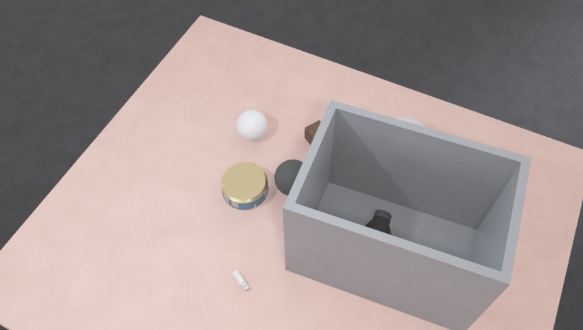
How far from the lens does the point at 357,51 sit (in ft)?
7.57

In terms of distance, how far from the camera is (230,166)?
101.3 cm

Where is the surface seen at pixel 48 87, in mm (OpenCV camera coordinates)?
(-1005, -320, 2207)

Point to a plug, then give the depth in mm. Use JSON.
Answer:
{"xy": [240, 280], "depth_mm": 876}

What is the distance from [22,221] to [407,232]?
1.49 m

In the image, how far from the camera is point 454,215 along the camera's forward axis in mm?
923

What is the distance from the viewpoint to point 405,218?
3.108 feet

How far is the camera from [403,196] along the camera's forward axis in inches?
36.75

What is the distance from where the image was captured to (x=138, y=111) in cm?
108.6

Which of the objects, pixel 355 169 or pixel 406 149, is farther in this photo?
pixel 355 169

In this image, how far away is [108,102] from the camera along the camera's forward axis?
216.1 cm

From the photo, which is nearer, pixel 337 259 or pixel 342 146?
pixel 337 259

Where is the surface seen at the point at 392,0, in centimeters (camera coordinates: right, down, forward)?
(46.9, -76.7, 248.4)

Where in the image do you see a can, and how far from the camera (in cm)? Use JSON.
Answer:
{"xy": [244, 185], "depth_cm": 94.9}

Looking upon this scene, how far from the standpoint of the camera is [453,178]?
2.755 feet

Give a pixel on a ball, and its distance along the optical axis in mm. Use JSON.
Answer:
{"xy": [251, 125], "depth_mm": 999}

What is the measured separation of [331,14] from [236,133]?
5.070ft

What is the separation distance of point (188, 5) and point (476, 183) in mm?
1969

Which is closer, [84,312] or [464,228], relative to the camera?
[84,312]

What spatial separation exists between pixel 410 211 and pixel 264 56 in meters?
0.47
